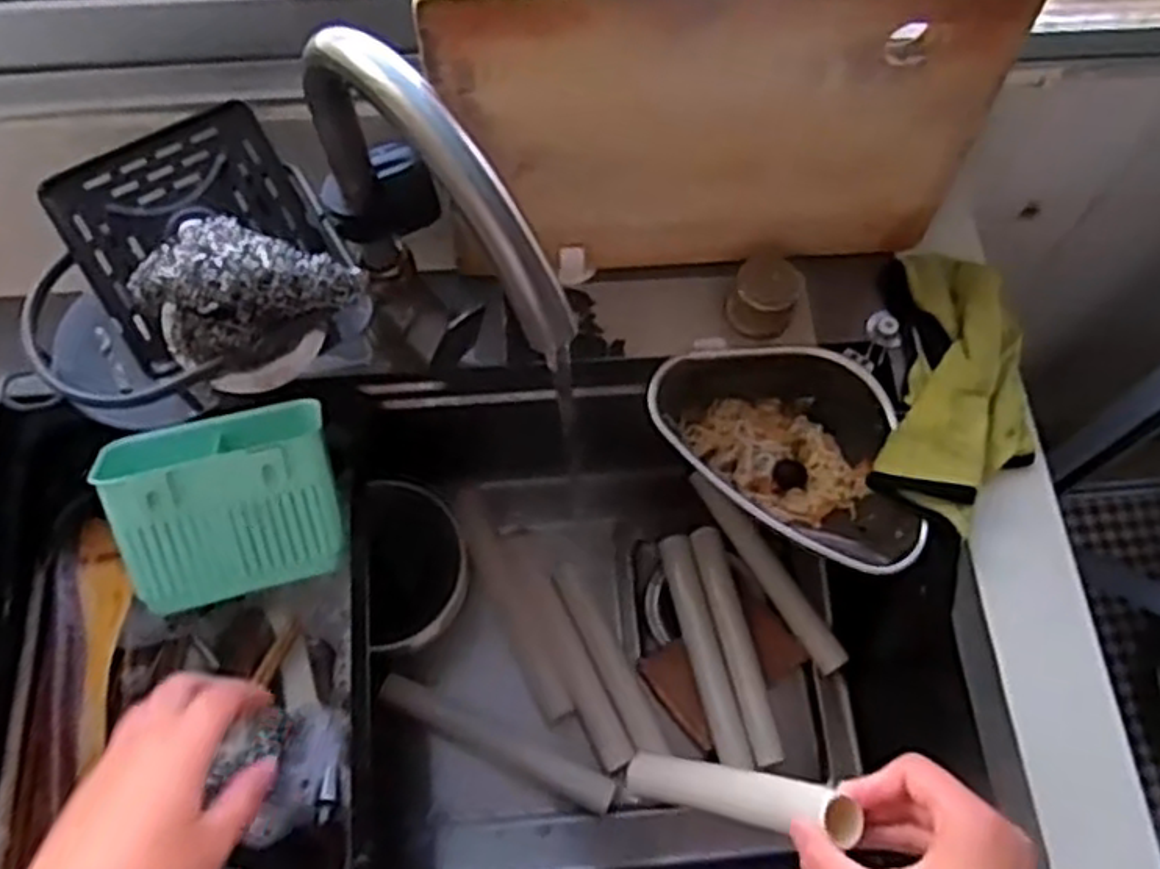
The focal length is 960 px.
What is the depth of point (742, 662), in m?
0.794
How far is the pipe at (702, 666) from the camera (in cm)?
80.9
